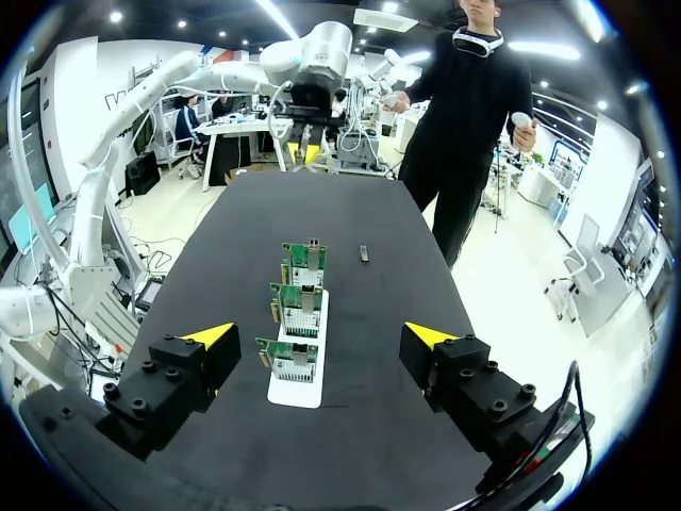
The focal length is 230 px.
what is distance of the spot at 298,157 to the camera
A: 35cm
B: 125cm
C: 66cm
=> A
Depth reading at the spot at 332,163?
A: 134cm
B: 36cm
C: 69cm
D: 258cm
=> D
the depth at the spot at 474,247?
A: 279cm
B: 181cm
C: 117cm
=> B
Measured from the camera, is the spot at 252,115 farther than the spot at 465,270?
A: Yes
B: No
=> A
